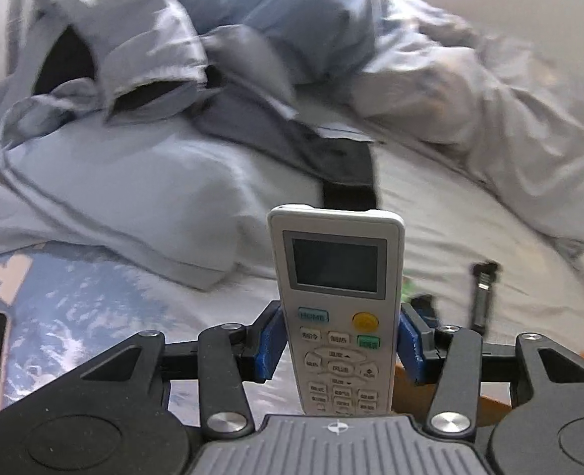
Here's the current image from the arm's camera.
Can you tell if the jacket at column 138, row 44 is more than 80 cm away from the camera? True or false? False
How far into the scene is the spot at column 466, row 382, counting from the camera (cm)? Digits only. 7.0
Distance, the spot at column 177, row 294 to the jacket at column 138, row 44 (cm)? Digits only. 26.5
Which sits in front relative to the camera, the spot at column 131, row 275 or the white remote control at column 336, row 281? white remote control at column 336, row 281
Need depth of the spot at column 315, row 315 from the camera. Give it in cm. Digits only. 12.2
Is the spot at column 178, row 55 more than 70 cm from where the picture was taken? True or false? False
